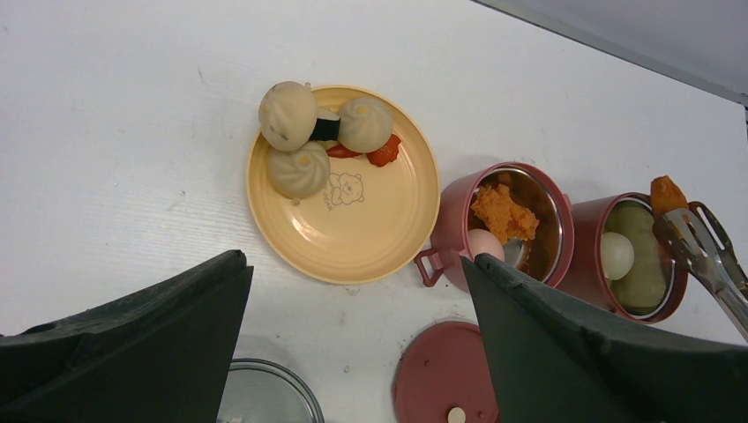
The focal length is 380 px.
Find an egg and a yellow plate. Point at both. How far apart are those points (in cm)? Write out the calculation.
Egg: pixel (617, 248), depth ≈ 47.3 cm
Yellow plate: pixel (354, 233), depth ≈ 39.5 cm
Gap in the image plane ≈ 32.6 cm
Depth gap = 47.3 − 39.5 = 7.8 cm
Total distance = √(gap in the image plane² + depth gap²) = √(32.6² + 7.8²) = 33.5 cm
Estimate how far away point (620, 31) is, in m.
0.57
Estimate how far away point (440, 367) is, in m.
0.41
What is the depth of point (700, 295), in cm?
58.9
